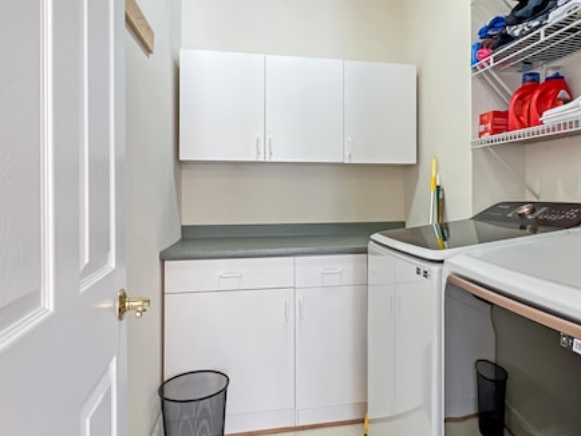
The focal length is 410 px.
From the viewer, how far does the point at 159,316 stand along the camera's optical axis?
2.07 m

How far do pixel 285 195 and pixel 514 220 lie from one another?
1.49 metres

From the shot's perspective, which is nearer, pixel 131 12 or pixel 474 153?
pixel 131 12

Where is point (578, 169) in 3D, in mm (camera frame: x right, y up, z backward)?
(1147, 194, -1507)

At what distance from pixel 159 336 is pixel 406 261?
1302 mm

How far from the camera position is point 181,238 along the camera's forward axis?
8.41ft

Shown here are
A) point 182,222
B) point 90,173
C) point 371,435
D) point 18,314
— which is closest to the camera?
point 18,314

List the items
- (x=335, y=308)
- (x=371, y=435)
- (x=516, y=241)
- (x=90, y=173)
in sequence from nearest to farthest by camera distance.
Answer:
(x=90, y=173) < (x=516, y=241) < (x=371, y=435) < (x=335, y=308)

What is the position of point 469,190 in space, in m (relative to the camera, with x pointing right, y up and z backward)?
(0.84, 0.13, -1.84)

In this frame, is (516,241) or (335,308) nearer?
(516,241)

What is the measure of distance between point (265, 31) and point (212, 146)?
0.88 meters

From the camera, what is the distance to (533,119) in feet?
4.96

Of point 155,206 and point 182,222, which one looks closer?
point 155,206

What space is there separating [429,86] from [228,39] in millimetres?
1267

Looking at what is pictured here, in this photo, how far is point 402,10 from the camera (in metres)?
2.64

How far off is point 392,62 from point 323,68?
2.13 feet

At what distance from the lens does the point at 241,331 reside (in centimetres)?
213

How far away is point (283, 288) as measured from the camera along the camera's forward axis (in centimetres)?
214

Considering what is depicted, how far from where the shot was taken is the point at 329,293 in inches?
85.0

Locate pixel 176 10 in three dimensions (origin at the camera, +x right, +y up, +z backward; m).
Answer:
(-0.63, 1.17, -2.34)

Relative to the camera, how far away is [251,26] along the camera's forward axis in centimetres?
257

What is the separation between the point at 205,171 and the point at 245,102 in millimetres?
540

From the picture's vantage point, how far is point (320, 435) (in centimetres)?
213
